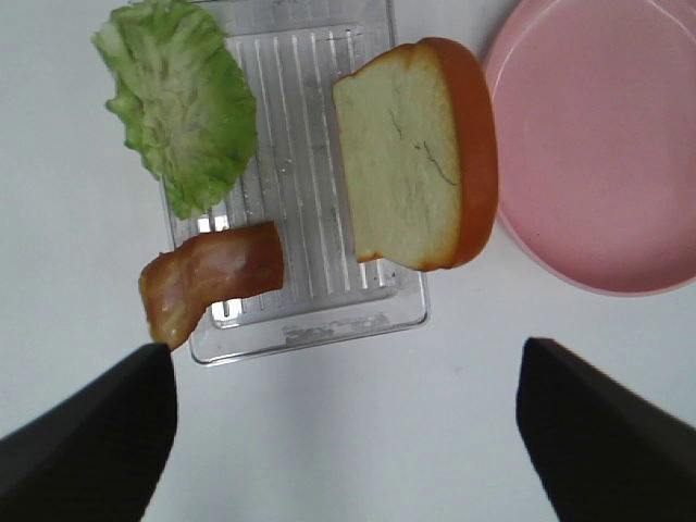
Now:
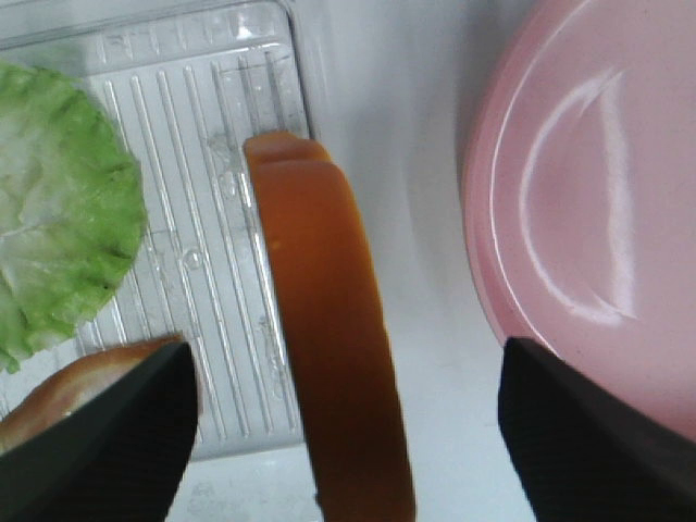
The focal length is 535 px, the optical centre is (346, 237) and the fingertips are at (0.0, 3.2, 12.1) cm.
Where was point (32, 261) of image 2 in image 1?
[188, 154]
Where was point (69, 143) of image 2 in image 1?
[214, 78]
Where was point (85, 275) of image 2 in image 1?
[215, 171]
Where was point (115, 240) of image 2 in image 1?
[235, 150]
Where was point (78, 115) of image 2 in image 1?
[221, 60]
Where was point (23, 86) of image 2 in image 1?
[205, 31]
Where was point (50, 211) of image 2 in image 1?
[199, 123]
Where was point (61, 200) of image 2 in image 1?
[206, 117]
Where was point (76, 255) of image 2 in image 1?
[213, 155]
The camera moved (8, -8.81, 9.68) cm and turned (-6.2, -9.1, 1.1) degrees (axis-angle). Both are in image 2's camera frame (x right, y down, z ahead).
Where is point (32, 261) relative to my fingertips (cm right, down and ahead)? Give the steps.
Same point in image 1: (188, 154)
Lens distortion: small
With the camera's turn undone = (188, 154) rotated by (6.2, 9.1, -1.1) degrees = (272, 99)
Shift in x = 272 - 32 = 240 px
Pixels from centre = 272 - 346 = -74 px
Depth = (focal length · move right - pixels from centre · move ahead) / shift = (535 · 8 - (-74) · 9.68) / 240 = (4280 - (-716.32)) / 240 = 4996.32 / 240 = 20.8 cm
Right of the camera = (x - centre x) · depth / focal length = (32 - 346) · 20.8 / 535 = -12.2 cm
Down from the camera = (y - centre y) · depth / focal length = (261 - 237) · 20.8 / 535 = 0.9 cm
Offset = (right, down, depth) - fingertips = (-12.2, 0.9, 20.8) - (0.0, 3.2, 12.1) = (-12.2, -2.3, 8.7) cm
Between the fingers? no
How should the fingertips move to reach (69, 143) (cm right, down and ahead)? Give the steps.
Same point in image 1: (214, 78)
Lens distortion: small
With the camera's turn undone = (214, 78) rotated by (6.2, 9.1, -1.1) degrees = (295, 20)
Shift in x = 295 - 69 = 226 px
Pixels from centre = 295 - 346 = -51 px
Depth = (focal length · move right - pixels from centre · move ahead) / shift = (535 · 8 - (-51) · 9.68) / 226 = (4280 - (-493.68)) / 226 = 4773.68 / 226 = 21.1 cm
Right of the camera = (x - centre x) · depth / focal length = (69 - 346) · 21.1 / 535 = -10.9 cm
Down from the camera = (y - centre y) · depth / focal length = (143 - 237) · 21.1 / 535 = -3.7 cm
Offset = (right, down, depth) - fingertips = (-10.9, -3.7, 21.1) - (0.0, 3.2, 12.1) = (-10.9, -6.9, 9.0) cm
Between the fingers? no
